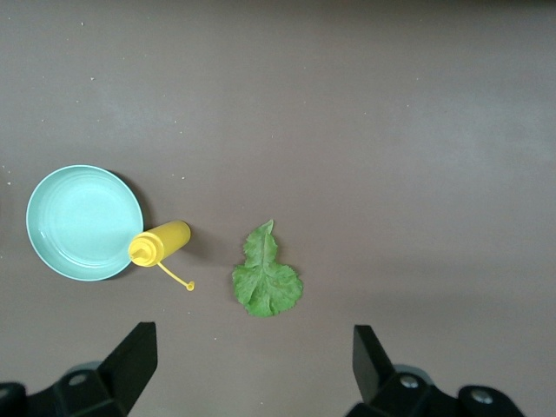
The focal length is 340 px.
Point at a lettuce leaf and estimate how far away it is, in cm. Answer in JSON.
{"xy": [266, 280], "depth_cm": 58.6}
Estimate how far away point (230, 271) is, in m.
0.60
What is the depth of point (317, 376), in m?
0.62
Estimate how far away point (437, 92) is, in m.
0.56
